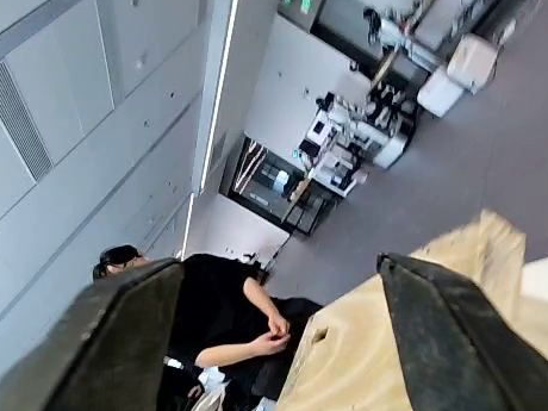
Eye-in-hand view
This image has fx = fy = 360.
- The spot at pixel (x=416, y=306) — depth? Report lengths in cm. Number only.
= 7.7
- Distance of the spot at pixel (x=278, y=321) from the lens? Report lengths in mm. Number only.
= 1229
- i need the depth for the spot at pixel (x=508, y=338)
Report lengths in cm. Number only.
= 5.8
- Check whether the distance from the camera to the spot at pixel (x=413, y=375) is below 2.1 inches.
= no
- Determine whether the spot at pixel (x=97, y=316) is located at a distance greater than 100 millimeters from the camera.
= no
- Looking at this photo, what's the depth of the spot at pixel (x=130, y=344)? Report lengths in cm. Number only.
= 7.1
